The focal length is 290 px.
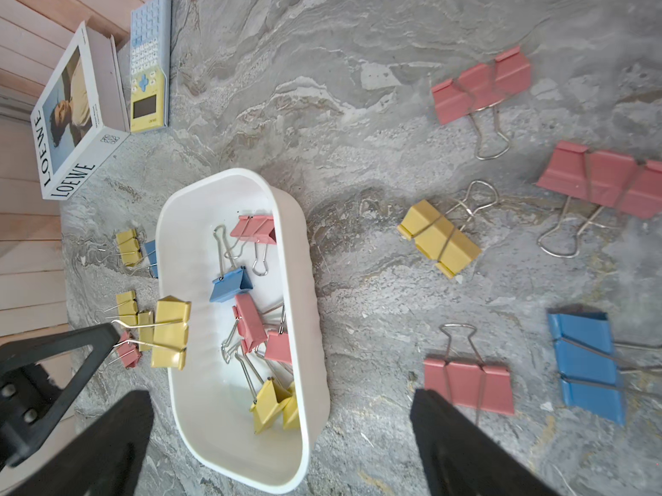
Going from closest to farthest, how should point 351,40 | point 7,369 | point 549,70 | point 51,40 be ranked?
point 7,369 → point 549,70 → point 351,40 → point 51,40

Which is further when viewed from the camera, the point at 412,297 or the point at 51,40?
the point at 51,40

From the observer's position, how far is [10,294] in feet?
1.611

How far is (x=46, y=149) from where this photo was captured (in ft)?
1.485

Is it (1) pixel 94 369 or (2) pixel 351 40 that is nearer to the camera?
(1) pixel 94 369

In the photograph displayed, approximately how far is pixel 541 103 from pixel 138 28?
0.468 meters

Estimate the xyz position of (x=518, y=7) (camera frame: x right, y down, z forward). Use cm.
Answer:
(11.9, -14.5, 20.5)

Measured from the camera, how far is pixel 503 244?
21.4 centimetres

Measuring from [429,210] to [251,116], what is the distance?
0.671 feet

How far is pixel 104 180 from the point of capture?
437 mm

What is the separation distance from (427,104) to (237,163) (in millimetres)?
196

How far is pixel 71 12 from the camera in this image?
14.61 inches

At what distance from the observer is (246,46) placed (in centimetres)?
29.6

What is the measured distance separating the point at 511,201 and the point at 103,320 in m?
0.600

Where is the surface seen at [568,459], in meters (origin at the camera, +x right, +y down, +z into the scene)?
(0.143, 0.121, 0.206)

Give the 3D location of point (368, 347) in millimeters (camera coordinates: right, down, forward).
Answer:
(29, 79, 255)

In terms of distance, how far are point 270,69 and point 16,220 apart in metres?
0.657

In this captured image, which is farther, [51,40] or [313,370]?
[51,40]

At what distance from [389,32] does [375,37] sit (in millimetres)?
11

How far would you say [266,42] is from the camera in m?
0.285

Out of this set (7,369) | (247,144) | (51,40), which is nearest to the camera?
(7,369)

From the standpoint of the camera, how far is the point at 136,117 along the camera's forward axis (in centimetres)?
36.5

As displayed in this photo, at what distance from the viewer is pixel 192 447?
0.259 m
